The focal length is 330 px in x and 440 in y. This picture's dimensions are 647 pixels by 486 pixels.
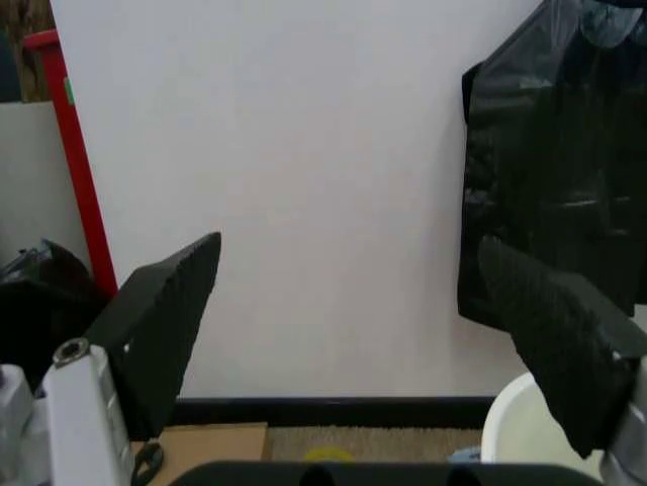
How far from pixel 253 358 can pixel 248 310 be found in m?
0.072

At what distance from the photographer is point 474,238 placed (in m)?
0.481

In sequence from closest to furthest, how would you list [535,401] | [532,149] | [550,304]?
[550,304], [535,401], [532,149]

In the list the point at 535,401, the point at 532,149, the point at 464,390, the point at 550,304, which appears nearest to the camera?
the point at 550,304

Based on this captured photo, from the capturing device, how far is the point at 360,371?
0.576 metres

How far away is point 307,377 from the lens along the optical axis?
0.587 metres

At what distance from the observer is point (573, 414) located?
3.29 inches

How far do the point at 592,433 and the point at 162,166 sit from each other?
562mm

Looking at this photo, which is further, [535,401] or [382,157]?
[382,157]

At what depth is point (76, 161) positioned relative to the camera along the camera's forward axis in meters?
0.625

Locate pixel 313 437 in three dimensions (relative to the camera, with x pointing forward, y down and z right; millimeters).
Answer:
(564, 248, -15)

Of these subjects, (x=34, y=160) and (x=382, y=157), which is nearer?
(x=382, y=157)

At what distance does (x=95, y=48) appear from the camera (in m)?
0.486

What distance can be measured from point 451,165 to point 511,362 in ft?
0.913

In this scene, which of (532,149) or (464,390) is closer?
(532,149)

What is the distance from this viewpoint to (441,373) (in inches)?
22.24

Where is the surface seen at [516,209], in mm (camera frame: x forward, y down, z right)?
(458, -38, 271)

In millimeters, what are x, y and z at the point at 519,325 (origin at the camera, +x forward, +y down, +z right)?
(101, 19, 61)

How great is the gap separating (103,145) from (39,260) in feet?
0.913

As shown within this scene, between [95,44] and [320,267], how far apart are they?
426 mm

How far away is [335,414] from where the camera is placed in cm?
57.4

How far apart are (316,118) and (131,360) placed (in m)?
0.442

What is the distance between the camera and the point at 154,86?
492 millimetres
